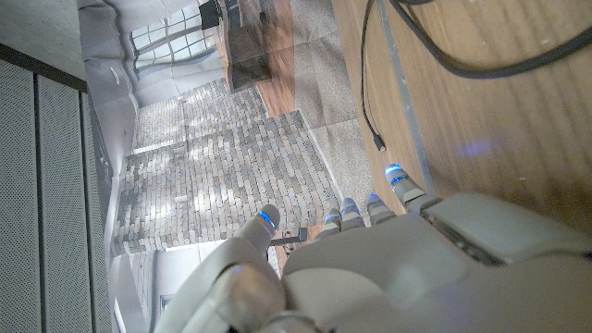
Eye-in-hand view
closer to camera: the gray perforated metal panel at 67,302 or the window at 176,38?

the window

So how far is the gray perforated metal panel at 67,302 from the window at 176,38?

53.7 inches

